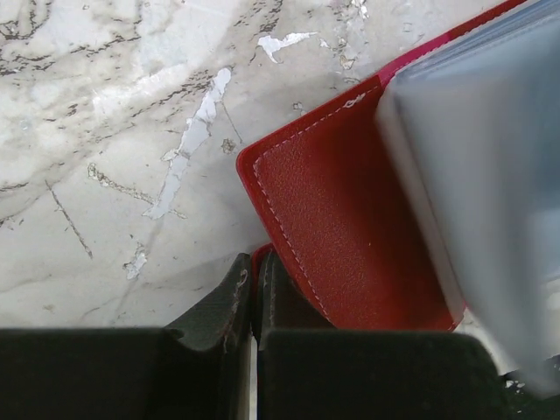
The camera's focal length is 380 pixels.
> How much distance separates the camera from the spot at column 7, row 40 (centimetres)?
roughly 12.2cm
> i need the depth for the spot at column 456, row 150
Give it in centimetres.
roughly 12.6cm
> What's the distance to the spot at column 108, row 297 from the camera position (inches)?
roughly 5.8in
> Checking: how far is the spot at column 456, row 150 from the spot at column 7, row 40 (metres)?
roughly 0.151m
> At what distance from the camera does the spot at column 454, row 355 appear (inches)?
roughly 1.3in
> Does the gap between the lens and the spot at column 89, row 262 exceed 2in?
yes
